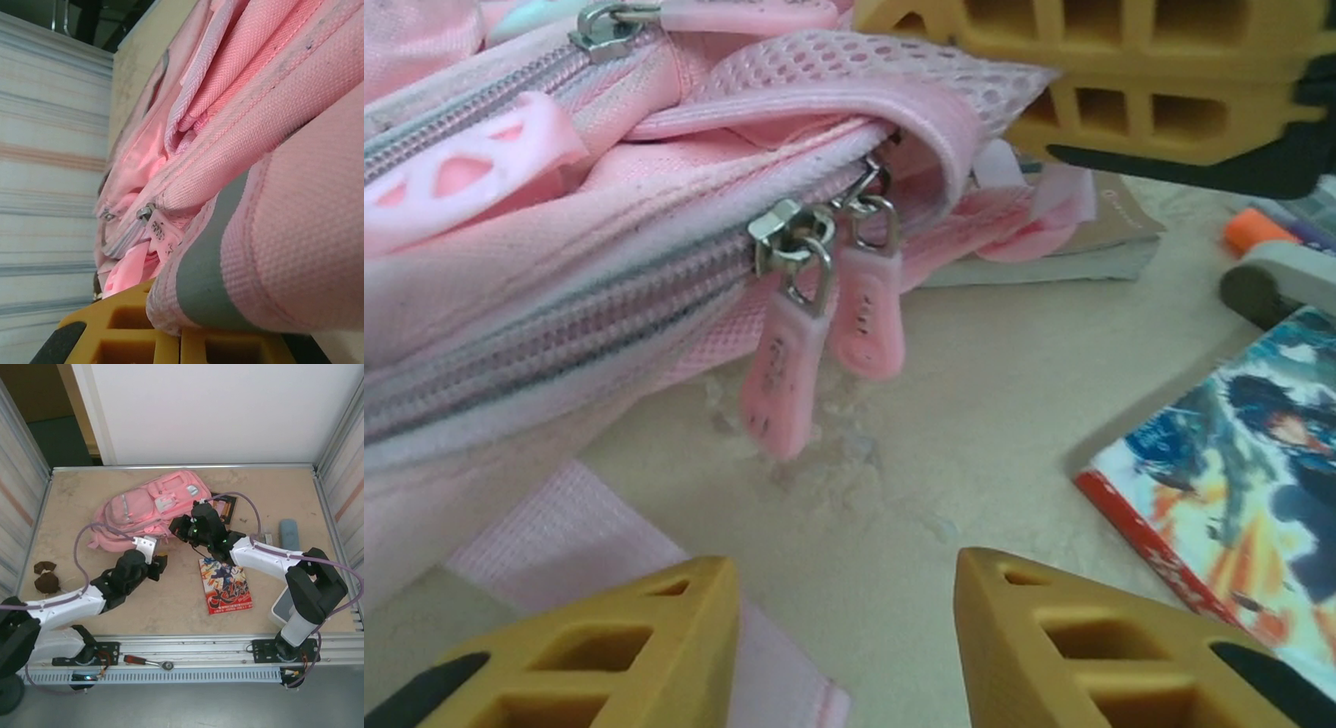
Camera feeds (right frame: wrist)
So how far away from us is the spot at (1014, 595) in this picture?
~7.5 cm.
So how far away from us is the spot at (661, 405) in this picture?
~24.1 cm.
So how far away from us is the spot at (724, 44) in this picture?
~10.7 cm.
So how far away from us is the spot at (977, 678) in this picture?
~8.4 cm.
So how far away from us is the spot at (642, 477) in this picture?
~22.4 cm.
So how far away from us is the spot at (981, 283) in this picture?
~30.5 cm.
